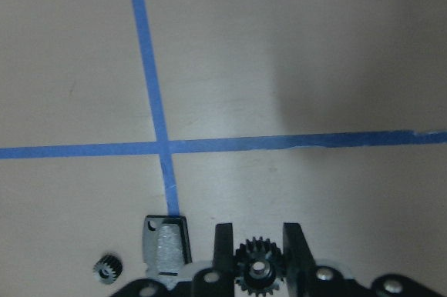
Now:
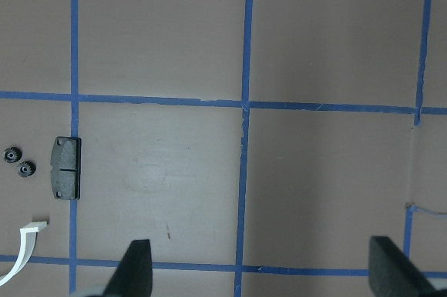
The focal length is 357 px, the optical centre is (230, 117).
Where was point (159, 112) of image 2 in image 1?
[325, 161]
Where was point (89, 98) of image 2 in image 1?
[187, 146]
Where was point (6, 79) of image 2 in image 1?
[52, 128]
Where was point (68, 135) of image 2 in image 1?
[164, 212]
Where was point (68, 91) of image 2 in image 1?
[152, 138]
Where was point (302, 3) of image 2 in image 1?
out of view
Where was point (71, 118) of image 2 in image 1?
[164, 184]
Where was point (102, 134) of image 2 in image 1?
[222, 207]
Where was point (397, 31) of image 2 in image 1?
out of view
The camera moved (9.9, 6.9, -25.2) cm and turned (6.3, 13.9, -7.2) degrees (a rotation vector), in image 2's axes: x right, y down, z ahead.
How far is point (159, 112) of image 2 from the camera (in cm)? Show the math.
Same point in image 1: (325, 161)
Lens distortion: small
Corrected for the turn = (325, 161) rotated by (-6.3, -13.9, 7.2) degrees = (229, 206)
Parallax in y = 206 - 112 = 94 px
Pixels from centre = 206 - 117 = 89 px
Depth = (focal length · move down - pixels from centre · move ahead) / parallax = (357 · 6.9 - 89 · (-25.2)) / 94 = (2463.3 - (-2242.8)) / 94 = 4706.1 / 94 = 50.1 cm
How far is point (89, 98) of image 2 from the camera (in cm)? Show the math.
Same point in image 1: (187, 146)
Lens distortion: small
Corrected for the turn = (187, 146) rotated by (-6.3, -13.9, 7.2) degrees = (87, 177)
Parallax in y = 177 - 98 = 79 px
Pixels from centre = 177 - 117 = 60 px
Depth = (focal length · move down - pixels from centre · move ahead) / parallax = (357 · 6.9 - 60 · (-25.2)) / 79 = (2463.3 - (-1512)) / 79 = 3975.3 / 79 = 50.3 cm
